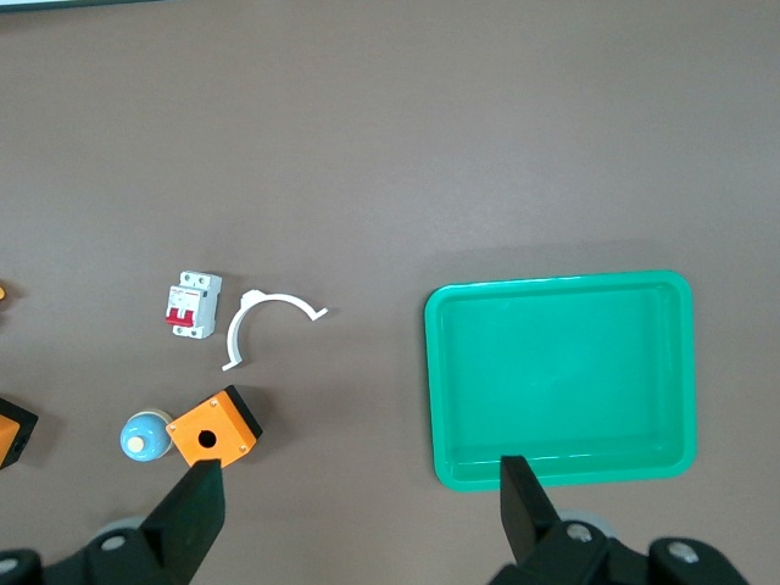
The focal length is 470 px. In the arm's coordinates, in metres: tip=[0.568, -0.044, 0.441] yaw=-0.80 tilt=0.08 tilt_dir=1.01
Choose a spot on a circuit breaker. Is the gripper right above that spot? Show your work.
Circuit breaker: pixel (193, 306)
Going straight down, the gripper lands at: (388, 325)
Gap right in the picture ~ -0.223 m
Gap up in the picture ~ 0.033 m
Picture right, in the arm's axes = (cos(yaw), sin(yaw)) = (cos(-0.80), sin(-0.80)) = (0.697, -0.717)
Picture up, in the arm's axes = (-sin(yaw), cos(yaw)) = (0.717, 0.697)
Move = gap right * picture right + gap up * picture up = -0.223 * (0.697, -0.717) + 0.033 * (0.717, 0.697) = (-0.132, 0.183) m
New position = tip + move = (0.568, -0.044) + (-0.132, 0.183) = (0.436, 0.139) m
Length of the move = sqrt((-0.132)**2 + 0.183**2) = 0.226 m
Lined up (within 0.02 m)? 0.226 >= 0.02, so no
